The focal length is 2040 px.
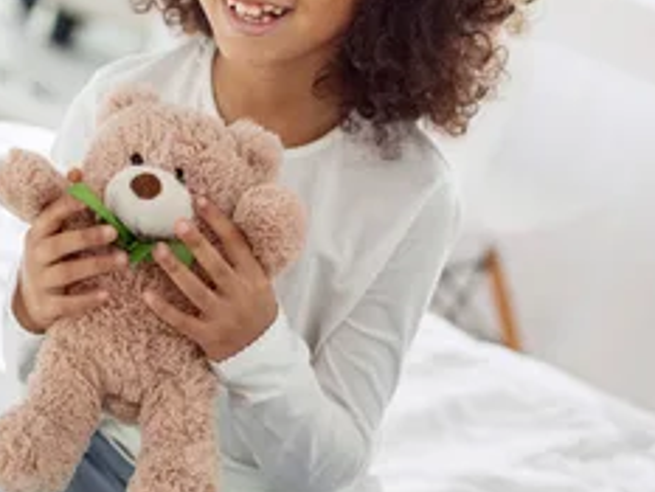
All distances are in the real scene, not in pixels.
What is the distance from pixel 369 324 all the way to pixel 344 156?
0.12 metres

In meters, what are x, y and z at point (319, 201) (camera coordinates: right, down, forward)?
(-0.01, -0.03, 1.36)

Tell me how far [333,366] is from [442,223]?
126 mm

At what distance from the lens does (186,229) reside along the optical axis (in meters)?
1.23

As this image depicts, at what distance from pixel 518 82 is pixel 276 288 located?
4.66 ft

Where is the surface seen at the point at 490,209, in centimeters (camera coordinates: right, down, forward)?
(21, -5, 259)

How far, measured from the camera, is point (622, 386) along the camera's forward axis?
283 centimetres

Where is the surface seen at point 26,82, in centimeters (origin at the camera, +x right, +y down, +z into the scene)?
(-46, -25, 315)

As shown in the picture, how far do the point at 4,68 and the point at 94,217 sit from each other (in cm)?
195

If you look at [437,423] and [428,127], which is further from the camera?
[437,423]

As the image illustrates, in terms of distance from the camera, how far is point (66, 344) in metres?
1.27

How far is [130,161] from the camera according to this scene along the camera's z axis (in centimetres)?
128

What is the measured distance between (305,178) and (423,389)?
48 cm

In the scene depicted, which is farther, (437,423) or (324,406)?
(437,423)

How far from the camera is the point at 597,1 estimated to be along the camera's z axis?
2282 millimetres

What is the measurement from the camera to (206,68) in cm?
143

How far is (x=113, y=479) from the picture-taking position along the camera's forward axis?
135 centimetres

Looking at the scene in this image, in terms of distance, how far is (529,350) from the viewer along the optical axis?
2.90 metres

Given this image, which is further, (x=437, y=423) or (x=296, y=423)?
(x=437, y=423)

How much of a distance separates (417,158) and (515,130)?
1.49m

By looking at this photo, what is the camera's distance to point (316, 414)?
1.28 m
